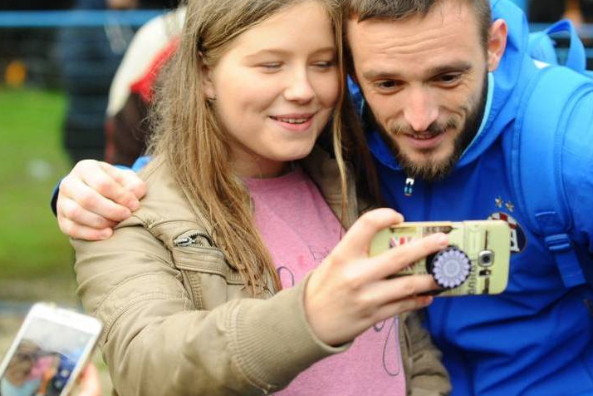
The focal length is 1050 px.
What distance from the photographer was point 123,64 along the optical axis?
16.2 ft

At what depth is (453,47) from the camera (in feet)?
8.30

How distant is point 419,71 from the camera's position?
2509 millimetres

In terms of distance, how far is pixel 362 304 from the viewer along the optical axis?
183 cm

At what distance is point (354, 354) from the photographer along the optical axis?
2.47 m

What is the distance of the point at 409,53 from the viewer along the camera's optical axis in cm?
251

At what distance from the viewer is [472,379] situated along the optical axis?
277 centimetres

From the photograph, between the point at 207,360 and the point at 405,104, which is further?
the point at 405,104

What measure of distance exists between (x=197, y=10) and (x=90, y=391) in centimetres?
106

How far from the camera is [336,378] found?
242 centimetres

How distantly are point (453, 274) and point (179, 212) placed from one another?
685 millimetres

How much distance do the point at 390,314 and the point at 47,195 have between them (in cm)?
862

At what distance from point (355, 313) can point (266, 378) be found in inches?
8.1

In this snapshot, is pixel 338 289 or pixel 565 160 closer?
pixel 338 289

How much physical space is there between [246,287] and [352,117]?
0.58m

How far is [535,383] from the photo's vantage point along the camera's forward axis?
8.89ft

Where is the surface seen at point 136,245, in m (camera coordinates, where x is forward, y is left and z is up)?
(2.30, 0.35, -0.10)

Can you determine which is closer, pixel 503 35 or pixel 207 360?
pixel 207 360

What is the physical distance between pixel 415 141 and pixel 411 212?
0.78 feet

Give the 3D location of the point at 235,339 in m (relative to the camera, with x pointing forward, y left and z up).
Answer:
(1.90, 0.11, -0.26)

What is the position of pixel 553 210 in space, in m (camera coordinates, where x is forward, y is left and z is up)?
(2.50, -0.61, -0.03)
